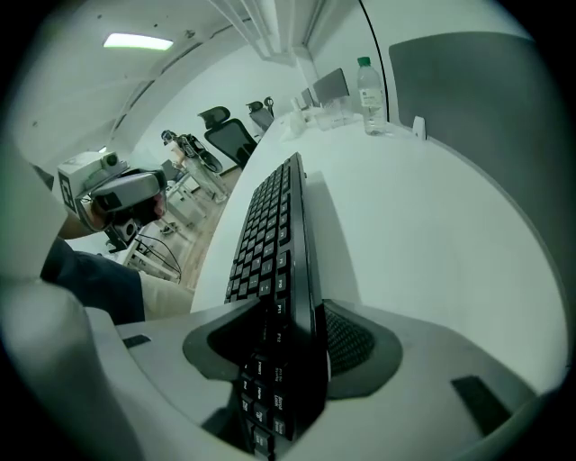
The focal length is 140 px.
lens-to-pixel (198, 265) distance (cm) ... 164.0
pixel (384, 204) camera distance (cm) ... 17.6
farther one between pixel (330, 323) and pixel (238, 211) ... pixel (238, 211)
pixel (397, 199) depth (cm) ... 17.2
